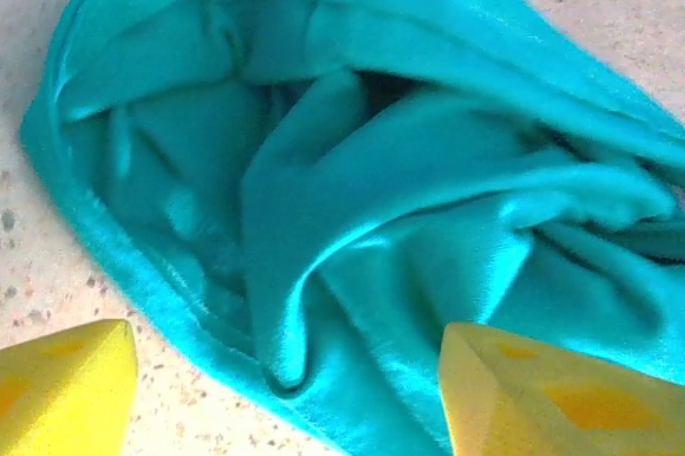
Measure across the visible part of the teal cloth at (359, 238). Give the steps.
True size ≈ 14.9 cm
Opposite edges: (233, 387), (544, 22)
Apparent size = √((544 - 233)² + (387 - 22)²) = 480 px
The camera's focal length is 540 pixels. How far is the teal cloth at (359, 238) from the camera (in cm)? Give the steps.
Distance from the camera = focal length × true size / apparent size = 540 × 14.9 / 480 = 16.8 cm
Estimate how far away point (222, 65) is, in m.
0.191
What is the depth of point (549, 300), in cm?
13.2
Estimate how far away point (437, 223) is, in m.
0.135
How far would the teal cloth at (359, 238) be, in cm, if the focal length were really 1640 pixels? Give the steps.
Distance from the camera = focal length × true size / apparent size = 1640 × 14.9 / 480 = 50.9 cm
